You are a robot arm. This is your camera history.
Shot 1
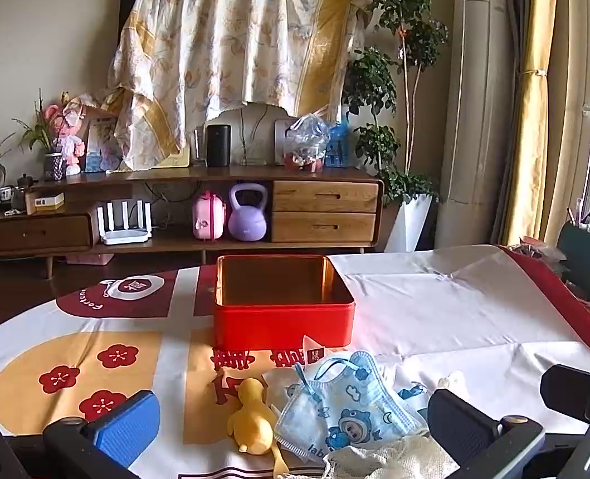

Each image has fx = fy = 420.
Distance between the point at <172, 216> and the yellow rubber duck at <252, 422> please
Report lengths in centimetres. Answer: 188
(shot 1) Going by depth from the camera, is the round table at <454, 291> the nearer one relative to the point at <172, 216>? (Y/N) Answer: Y
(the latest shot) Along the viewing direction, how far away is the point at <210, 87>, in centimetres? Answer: 183
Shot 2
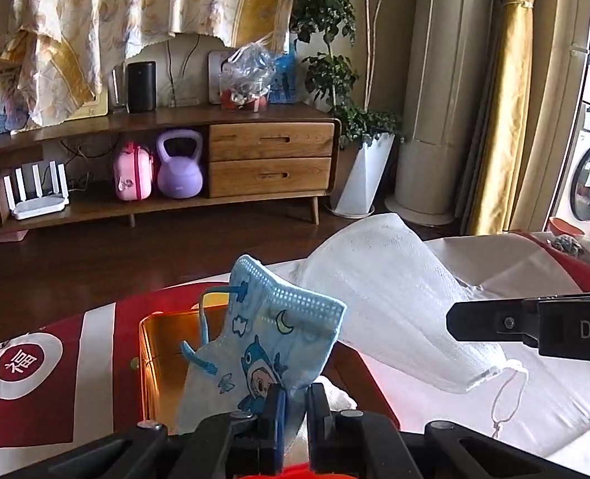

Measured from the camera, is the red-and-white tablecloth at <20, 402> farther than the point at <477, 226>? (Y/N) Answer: N
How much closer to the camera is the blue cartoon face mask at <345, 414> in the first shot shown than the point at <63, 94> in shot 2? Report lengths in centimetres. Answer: 106
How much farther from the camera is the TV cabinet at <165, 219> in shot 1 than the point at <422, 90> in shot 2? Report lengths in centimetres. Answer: 40
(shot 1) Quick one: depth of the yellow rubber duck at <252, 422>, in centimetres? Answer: 34
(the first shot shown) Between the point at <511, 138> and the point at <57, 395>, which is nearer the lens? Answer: point at <57, 395>
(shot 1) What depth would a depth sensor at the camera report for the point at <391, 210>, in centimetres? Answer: 199
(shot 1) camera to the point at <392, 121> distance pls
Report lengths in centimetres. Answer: 201
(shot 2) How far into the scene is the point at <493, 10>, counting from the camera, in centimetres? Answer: 145
